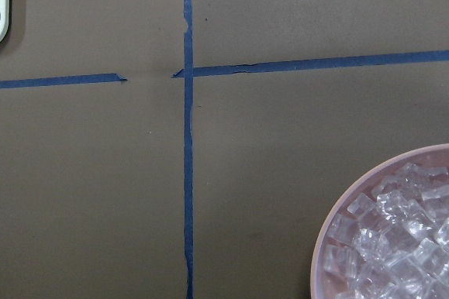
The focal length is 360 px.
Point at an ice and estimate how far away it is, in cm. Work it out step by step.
Position in the image: (343, 228)
Opposite edges: (338, 241), (347, 217)
Apparent size = √((347 - 338)² + (241 - 217)²) = 26 px
Physical size ≈ 2.1 cm
Distance = focal length · physical size / apparent size = 360 · 2.1 / 26 = 29.1 cm
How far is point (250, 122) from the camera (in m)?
0.373
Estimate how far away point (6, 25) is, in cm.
44.8
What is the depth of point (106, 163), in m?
0.409
